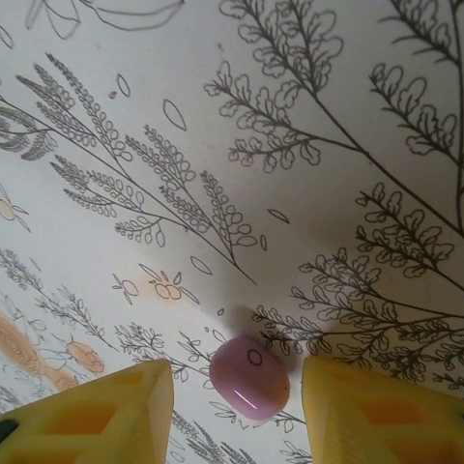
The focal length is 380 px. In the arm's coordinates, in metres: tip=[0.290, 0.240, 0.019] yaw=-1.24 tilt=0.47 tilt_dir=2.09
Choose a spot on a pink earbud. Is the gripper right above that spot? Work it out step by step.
Pink earbud: pixel (250, 379)
Spot straight below the gripper: (237, 375)
Error right in the picture ~ 0.003 m
Error up in the picture ~ 0.000 m
Picture right, in the arm's axes = (cos(yaw), sin(yaw)) = (cos(-1.24), sin(-1.24)) = (0.325, -0.946)
Picture up, in the arm's axes = (-sin(yaw), cos(yaw)) = (0.946, 0.325)
Move = error right * picture right + error up * picture up = 0.003 * (0.325, -0.946) + 0.000 * (0.946, 0.325) = (0.001, -0.003) m
New position = tip + move = (0.290, 0.240) + (0.001, -0.003) = (0.291, 0.237) m
Distance to move = sqrt(0.001**2 + (-0.003)**2) = 0.003 m
Lined up (within 0.02 m)? 0.003 < 0.02, so yes
